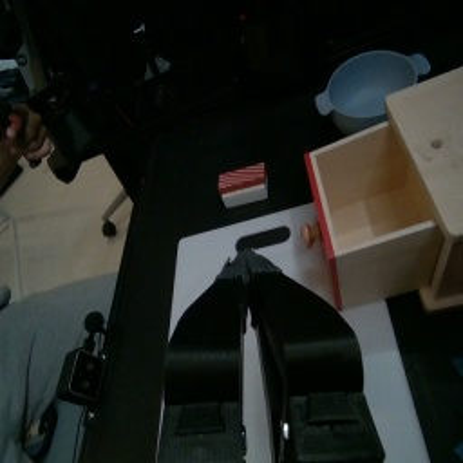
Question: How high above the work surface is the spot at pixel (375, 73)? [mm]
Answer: approx. 33 mm

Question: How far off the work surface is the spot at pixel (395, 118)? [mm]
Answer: approx. 96 mm

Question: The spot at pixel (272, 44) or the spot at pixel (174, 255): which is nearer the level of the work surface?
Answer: the spot at pixel (174, 255)

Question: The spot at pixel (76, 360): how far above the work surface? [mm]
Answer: approx. 29 mm

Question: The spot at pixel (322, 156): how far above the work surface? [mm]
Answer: approx. 78 mm

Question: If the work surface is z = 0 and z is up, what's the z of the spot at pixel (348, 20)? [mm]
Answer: approx. 23 mm

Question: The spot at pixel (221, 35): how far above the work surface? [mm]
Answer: approx. 42 mm

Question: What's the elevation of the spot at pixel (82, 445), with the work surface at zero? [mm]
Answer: approx. 0 mm

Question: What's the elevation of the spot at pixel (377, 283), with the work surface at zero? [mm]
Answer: approx. 31 mm

